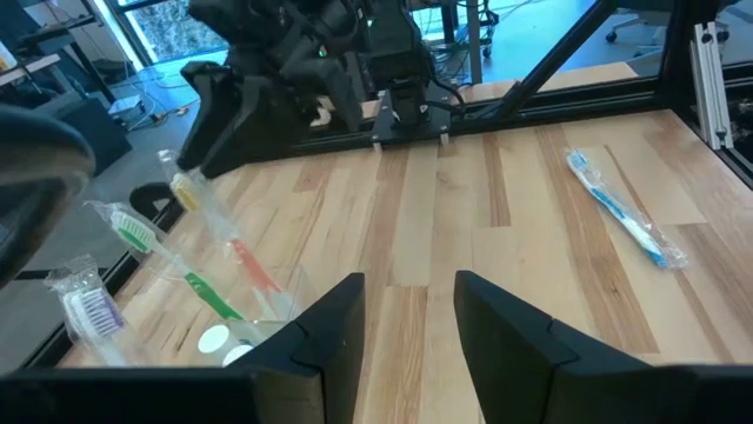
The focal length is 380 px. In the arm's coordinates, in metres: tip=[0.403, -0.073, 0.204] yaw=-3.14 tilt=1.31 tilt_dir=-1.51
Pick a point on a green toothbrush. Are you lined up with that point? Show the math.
Green toothbrush: pixel (137, 234)
Spot straight below the gripper: below the picture
Gap right in the picture ≈ -0.180 m
Gap up in the picture ≈ 0.115 m
Picture right, in the arm's axes = (cos(yaw), sin(yaw)) = (cos(-3.14), sin(-3.14)) = (-1.000, -0.002)
Picture up, in the arm's axes = (-sin(yaw), cos(yaw)) = (0.002, -1.000)
Move = gap right * picture right + gap up * picture up = -0.180 * (-1.000, -0.002) + 0.115 * (0.002, -1.000) = (0.180, -0.115) m
Goal = tip + move = (0.403, -0.073) + (0.180, -0.115) = (0.583, -0.188) m
Length of the move = sqrt(0.180^2 + (-0.115)^2) = 0.214 m
Lined up (within 0.02 m)? 0.214 >= 0.02, so no
